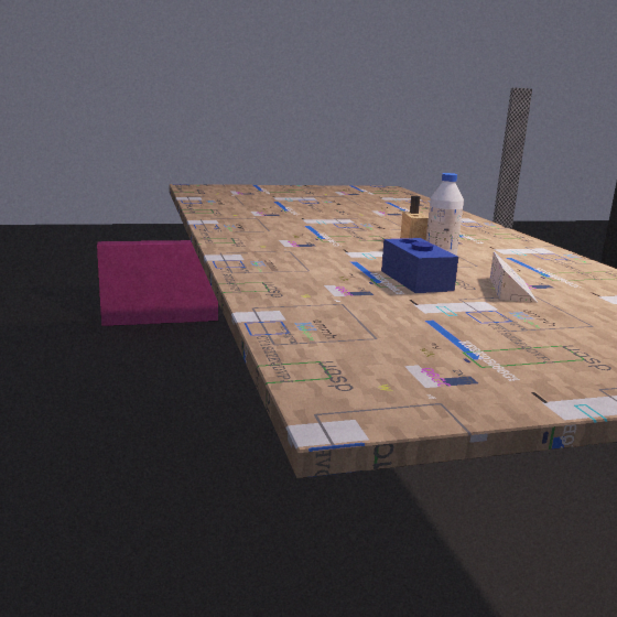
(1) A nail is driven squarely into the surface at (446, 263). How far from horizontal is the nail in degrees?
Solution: 0
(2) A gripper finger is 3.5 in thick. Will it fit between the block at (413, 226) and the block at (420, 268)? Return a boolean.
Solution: True
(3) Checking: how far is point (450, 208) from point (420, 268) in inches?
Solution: 11.4
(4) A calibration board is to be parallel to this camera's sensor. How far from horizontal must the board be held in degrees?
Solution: 71
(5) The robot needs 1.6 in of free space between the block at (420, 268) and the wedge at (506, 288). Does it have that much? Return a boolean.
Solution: True
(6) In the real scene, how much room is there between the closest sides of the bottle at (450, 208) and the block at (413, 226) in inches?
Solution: 0.4
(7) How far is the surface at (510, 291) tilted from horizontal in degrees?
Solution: 90
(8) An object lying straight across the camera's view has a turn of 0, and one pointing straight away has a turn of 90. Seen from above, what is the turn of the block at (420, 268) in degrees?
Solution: 72
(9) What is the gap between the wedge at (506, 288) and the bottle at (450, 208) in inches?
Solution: 6.1
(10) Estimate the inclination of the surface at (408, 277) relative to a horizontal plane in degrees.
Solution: 90
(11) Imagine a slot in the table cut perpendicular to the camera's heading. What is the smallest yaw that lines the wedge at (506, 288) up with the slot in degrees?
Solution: 82
